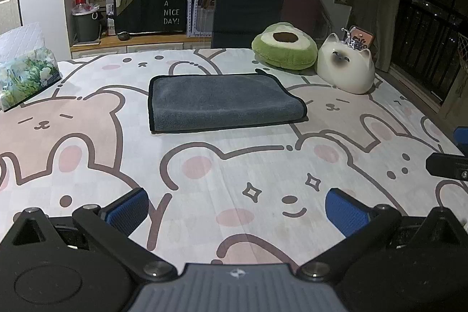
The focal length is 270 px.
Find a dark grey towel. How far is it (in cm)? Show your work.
Position in the image: (223, 102)
Endpoints: (147, 105), (296, 96)
Size in the image = sqrt((296 - 147)^2 + (105 - 96)^2) = 149 px
True size ≈ 30.3 cm
Distance = focal length * true size / size in the image = 270 * 30.3 / 149 = 54.9 cm
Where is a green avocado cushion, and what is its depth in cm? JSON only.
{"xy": [284, 44], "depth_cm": 65.4}
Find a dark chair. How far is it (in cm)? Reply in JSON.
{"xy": [249, 16], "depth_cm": 132.2}
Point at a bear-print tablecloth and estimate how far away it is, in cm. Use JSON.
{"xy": [201, 170], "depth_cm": 39.9}
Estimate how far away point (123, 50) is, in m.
2.03
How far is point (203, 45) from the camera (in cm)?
220.1
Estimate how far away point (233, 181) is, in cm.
38.9
